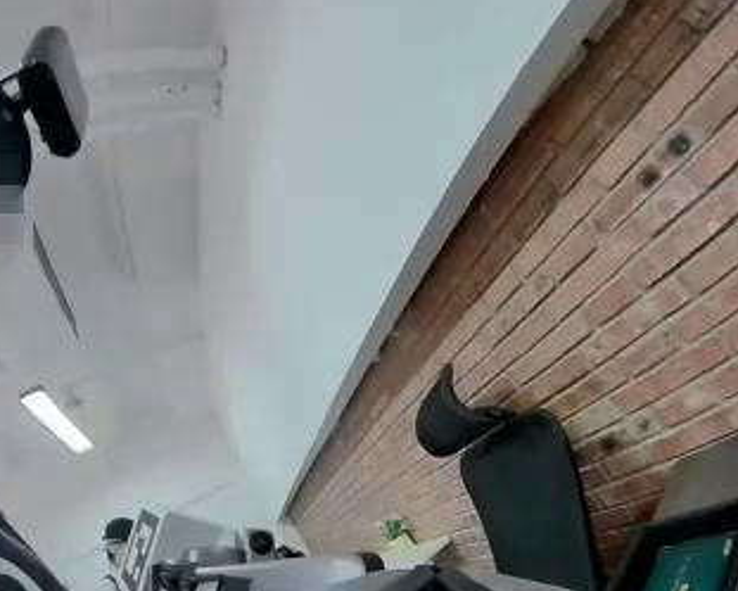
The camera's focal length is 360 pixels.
- Check whether pixel (364, 449) lies at a greater depth than pixel (482, 452). Answer yes or no.
- Yes.
- Let me know the depth of pixel (300, 388). Answer in centimetres.
- Around 145.4 centimeters.
- How much larger is the depth of pixel (385, 117) than that of pixel (565, 399)? Answer in centimetres.
- Around 9.8 centimeters.
- Figure out whether pixel (444, 513) or pixel (390, 124) is nearer the camera.
- Pixel (390, 124).
- I want to know how far pixel (444, 513) is from pixel (482, 452). Answer in centimetres.
- Around 48.0 centimeters.
